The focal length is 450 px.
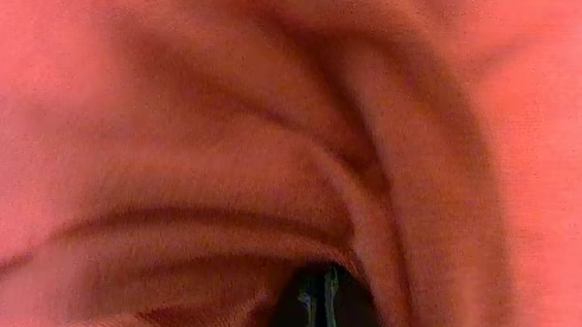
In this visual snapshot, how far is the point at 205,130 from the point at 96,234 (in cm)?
3.2

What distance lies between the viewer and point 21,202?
9.9 centimetres

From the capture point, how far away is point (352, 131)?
0.100 meters

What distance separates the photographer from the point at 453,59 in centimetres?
9.6

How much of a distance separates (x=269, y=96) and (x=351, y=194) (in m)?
0.027

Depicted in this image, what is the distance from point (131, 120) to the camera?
9.7 cm

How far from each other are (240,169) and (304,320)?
0.119 ft

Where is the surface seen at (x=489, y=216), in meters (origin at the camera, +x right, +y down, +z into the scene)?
(0.044, 0.012, 0.098)

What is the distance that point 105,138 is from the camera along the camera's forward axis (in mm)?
97

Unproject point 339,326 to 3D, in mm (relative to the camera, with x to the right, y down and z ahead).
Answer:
(7, 24, 69)

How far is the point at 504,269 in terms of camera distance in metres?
0.099

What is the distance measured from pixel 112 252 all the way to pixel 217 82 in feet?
0.139

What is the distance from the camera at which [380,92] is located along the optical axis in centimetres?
9.7

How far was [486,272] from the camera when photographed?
9.8cm

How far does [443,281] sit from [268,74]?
5.8 centimetres

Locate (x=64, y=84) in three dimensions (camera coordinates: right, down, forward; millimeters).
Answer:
(-47, -17, 97)

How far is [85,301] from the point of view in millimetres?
99
